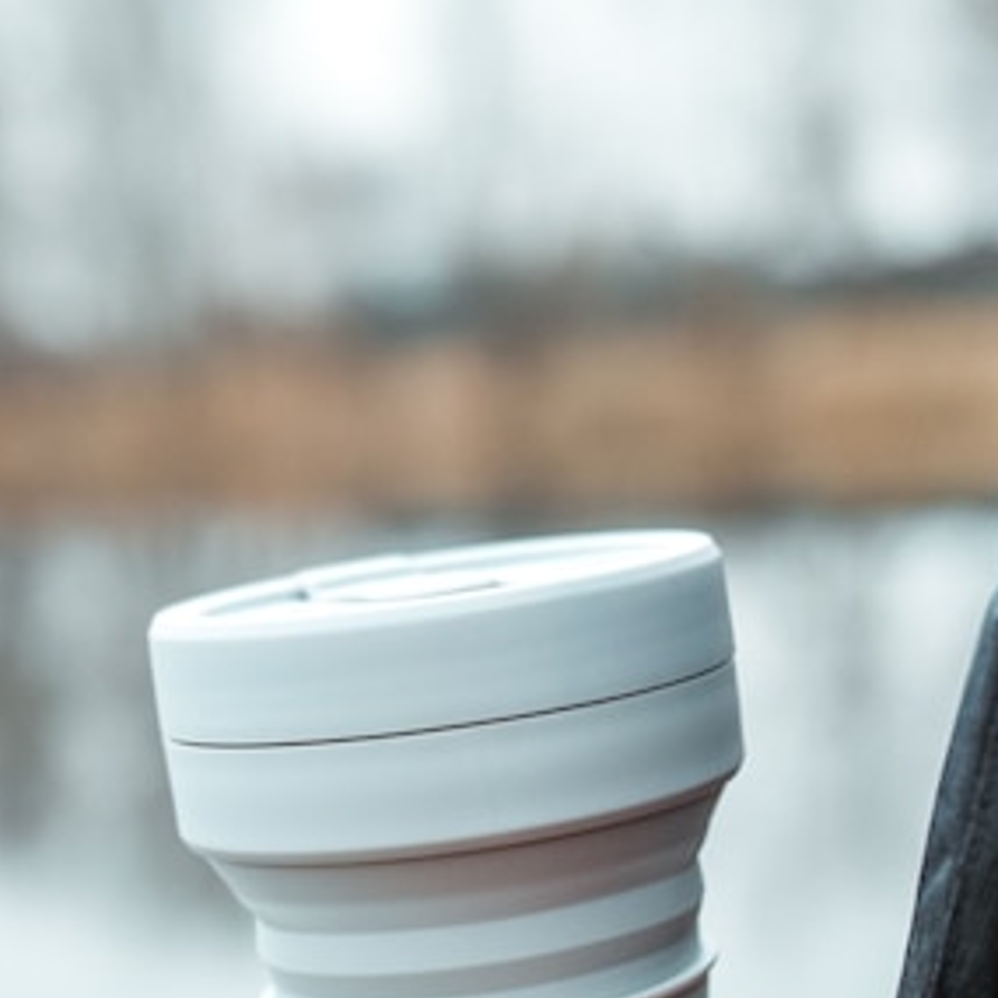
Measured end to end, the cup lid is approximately 9 centimeters.
